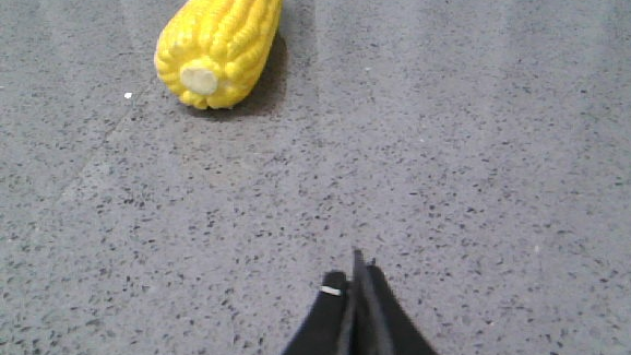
### Please report the left/right offset of the corn @ [224, 27] from the gripper. [m]
left 0.062 m

### How much more must the gripper move forward for its fingers to be level with the corn @ [224, 27]? [m]
0.162 m

### For the tool to point directly at the corn @ [224, 27], does it move up or down in the camera picture?
up

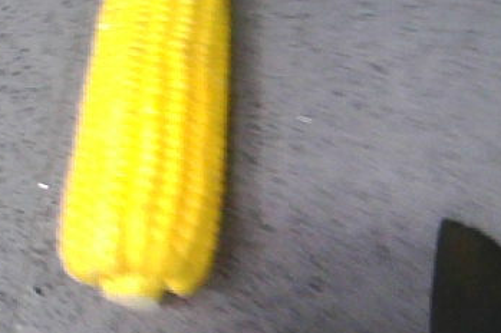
### Please report the left/right offset of the corn @ [152, 82] from the gripper. [m]
left 0.021 m

### How much more must the gripper move forward for its fingers to be level with the corn @ [152, 82]? [m]
0.122 m

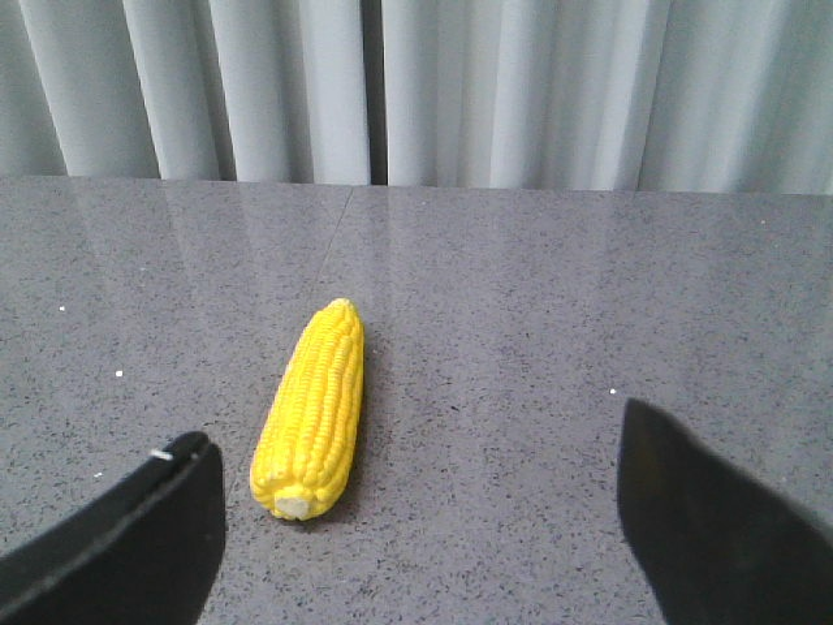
### Please report the left/right offset of the corn @ [314, 408] from the gripper. [m]
left 0.058 m

### How much more must the gripper move forward for its fingers to be level with the corn @ [314, 408]? [m]
0.206 m

